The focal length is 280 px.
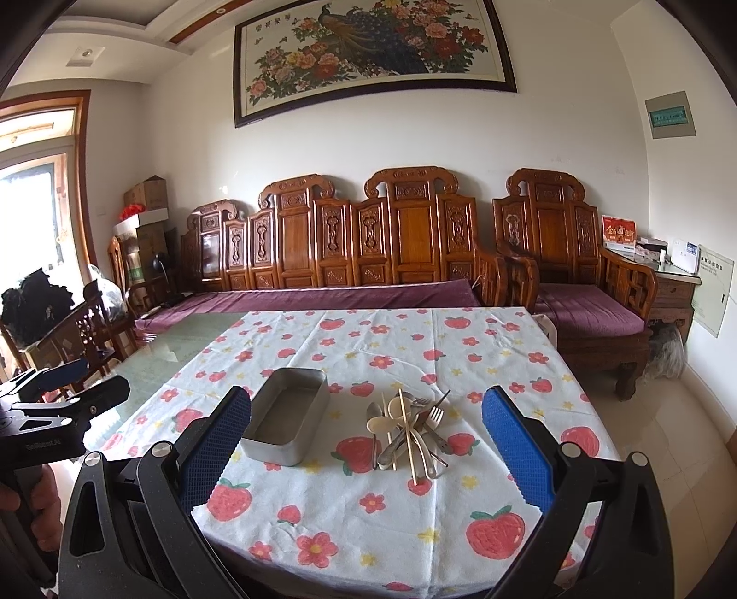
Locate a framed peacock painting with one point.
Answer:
(368, 47)

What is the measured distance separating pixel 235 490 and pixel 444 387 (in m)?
0.436

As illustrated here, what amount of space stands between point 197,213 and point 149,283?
63.1 cm

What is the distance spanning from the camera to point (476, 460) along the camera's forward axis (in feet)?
1.215

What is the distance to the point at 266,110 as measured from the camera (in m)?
1.420

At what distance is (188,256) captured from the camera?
1844 mm

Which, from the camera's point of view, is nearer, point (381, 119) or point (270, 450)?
point (270, 450)

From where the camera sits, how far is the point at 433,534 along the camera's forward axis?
0.267m

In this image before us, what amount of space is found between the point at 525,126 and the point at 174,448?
1.852m

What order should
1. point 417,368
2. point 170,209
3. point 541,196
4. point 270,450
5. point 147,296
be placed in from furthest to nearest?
point 170,209 → point 147,296 → point 541,196 → point 417,368 → point 270,450

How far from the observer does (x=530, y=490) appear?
64 mm

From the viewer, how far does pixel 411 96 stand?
4.178 feet

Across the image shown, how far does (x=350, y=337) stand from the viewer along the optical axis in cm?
78.7

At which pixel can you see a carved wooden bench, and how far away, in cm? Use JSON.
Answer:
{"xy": [368, 240], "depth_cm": 155.1}

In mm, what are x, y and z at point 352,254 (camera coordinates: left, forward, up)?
(81, 1579, 320)

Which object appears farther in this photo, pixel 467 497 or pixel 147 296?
pixel 147 296

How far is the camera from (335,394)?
1.851 feet

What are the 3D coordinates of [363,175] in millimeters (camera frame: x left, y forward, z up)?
(19, 1513, 781)

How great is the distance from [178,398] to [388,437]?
0.508 metres
